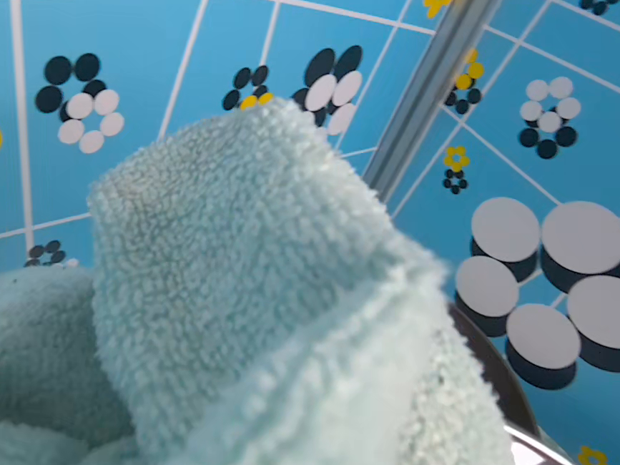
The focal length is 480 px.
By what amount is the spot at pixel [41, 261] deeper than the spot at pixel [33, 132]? The spot at pixel [41, 261] is 3.2 in farther back.
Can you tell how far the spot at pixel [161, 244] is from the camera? Estimated at 2.7 in.
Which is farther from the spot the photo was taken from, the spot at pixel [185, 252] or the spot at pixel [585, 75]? The spot at pixel [585, 75] is further away.
